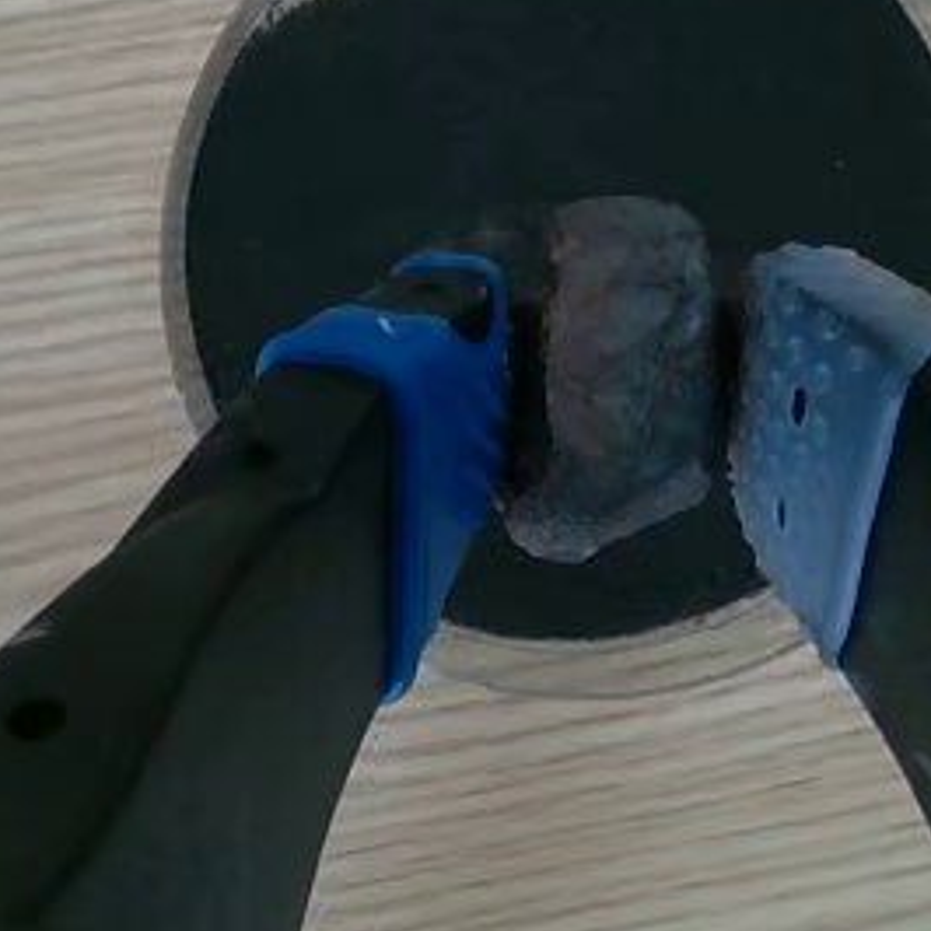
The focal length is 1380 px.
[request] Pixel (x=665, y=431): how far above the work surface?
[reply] It's 17 millimeters up.
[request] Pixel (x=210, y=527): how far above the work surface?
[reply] Its height is 56 millimeters.
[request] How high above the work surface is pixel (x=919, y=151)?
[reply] Its height is 0 millimeters.
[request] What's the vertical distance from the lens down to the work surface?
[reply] It's 148 millimeters up.
